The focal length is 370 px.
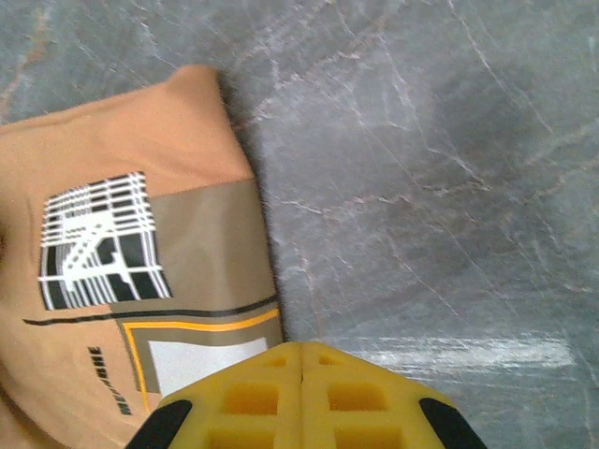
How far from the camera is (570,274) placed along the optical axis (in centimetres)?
11.2

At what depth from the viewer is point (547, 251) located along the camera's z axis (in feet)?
0.369

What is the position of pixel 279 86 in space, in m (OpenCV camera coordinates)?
(-0.009, -0.049, 0.134)

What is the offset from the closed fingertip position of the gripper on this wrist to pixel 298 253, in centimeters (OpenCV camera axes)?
(-0.3, -2.2, 5.5)

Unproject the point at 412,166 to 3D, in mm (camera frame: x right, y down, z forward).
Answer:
(36, -18, 122)

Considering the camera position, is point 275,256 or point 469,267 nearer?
point 469,267

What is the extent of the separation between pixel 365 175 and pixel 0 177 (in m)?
0.190

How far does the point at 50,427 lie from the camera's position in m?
0.226

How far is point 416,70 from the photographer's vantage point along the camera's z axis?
114 mm

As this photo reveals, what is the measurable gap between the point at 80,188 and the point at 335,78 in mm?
125

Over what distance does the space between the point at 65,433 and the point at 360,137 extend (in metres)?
0.250

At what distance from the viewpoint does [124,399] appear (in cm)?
19.1

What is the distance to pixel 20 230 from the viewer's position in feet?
0.618

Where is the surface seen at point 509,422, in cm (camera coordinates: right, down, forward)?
(7.5, 7.3, 13.1)

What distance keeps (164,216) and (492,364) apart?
0.136m

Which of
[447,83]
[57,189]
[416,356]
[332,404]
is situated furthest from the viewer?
[57,189]

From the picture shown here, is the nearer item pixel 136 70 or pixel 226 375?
pixel 226 375

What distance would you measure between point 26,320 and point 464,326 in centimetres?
21.5

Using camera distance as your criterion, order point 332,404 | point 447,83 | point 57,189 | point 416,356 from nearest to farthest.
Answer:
point 332,404
point 447,83
point 416,356
point 57,189

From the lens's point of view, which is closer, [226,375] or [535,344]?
[226,375]

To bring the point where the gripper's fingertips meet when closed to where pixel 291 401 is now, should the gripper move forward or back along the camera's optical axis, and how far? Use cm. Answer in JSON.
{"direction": "back", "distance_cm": 3.0}

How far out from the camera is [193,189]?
0.475 feet

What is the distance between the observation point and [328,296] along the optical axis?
148 mm

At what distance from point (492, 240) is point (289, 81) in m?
0.088

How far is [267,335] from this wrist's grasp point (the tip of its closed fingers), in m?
0.063

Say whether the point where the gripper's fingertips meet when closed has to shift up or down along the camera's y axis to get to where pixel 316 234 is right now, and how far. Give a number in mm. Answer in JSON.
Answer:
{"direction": "up", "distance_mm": 30}

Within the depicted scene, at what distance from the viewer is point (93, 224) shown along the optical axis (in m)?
0.161
